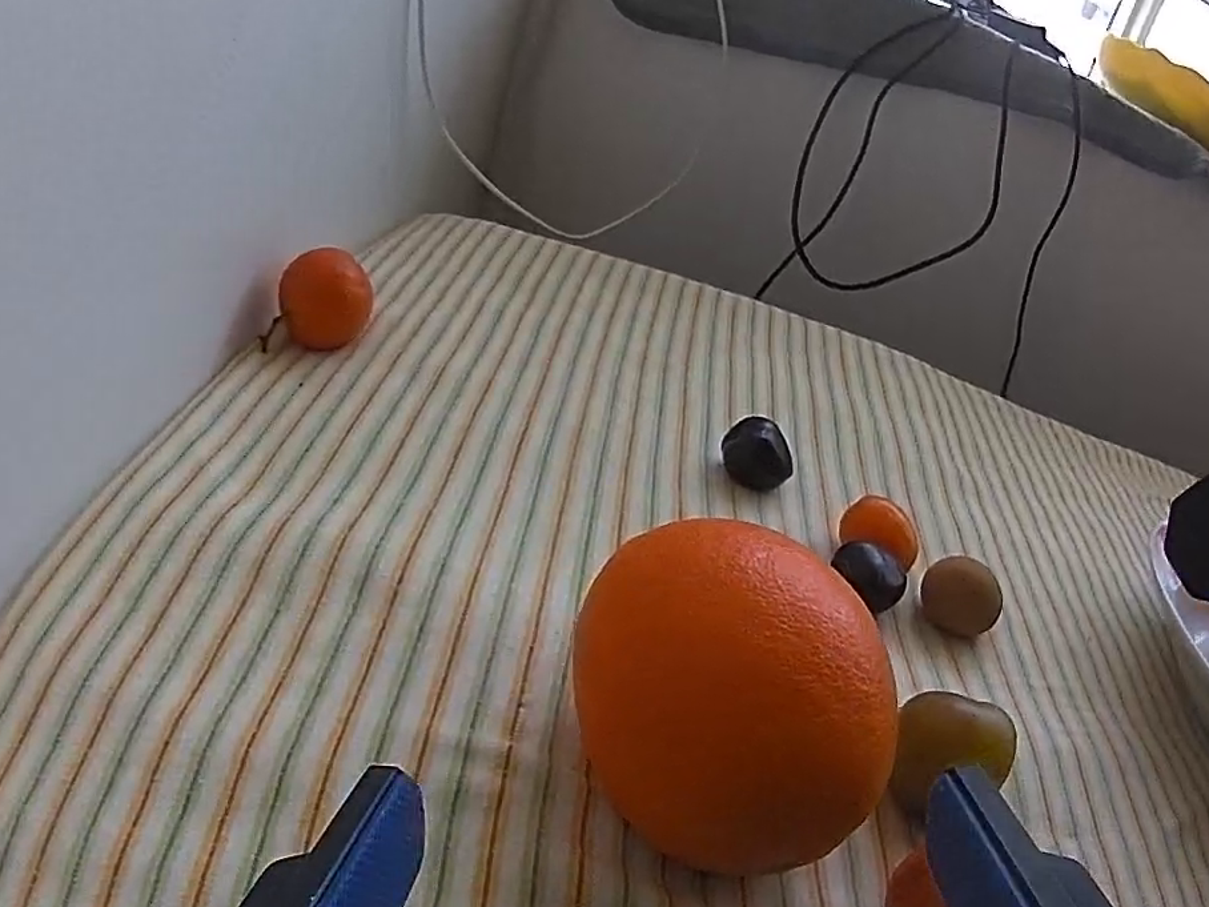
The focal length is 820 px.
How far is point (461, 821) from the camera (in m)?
0.159
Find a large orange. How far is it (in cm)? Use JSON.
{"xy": [731, 670], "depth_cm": 14.2}
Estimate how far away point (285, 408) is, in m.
0.244
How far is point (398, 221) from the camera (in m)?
0.377
